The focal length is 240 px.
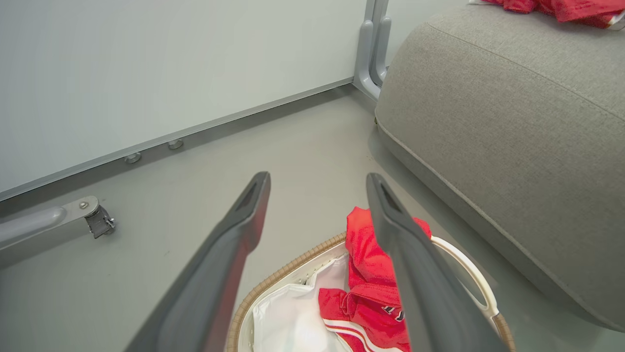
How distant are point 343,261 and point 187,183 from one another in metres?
0.41

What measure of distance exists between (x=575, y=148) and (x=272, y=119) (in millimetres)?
637

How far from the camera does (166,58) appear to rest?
1.468ft

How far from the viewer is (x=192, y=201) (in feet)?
1.76

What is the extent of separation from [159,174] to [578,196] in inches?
30.25

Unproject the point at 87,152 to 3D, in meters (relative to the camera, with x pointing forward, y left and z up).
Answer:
(0.486, 0.478, 0.050)

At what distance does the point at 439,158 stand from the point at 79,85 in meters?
0.66

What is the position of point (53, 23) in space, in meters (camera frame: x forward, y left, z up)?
(0.330, 0.400, 0.234)

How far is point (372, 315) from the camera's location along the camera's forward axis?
0.31 meters

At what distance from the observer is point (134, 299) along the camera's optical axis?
0.42 metres

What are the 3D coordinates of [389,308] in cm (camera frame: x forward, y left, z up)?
(30.3, -9.7, -16.7)

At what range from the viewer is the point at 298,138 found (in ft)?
2.19

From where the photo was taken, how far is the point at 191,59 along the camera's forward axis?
0.47 m

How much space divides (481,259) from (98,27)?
0.80 m

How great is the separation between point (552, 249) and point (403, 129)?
0.30 metres

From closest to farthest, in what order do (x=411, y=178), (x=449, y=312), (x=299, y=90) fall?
(x=449, y=312) < (x=411, y=178) < (x=299, y=90)

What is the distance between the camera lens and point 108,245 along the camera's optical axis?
47.4 cm

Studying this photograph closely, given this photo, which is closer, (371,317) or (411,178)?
(371,317)

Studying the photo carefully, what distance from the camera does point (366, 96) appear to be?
79.2cm

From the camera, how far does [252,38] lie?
508mm

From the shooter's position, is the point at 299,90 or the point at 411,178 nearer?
the point at 411,178

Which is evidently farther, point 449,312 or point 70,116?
point 70,116

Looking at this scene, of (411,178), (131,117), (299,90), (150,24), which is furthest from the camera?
(299,90)
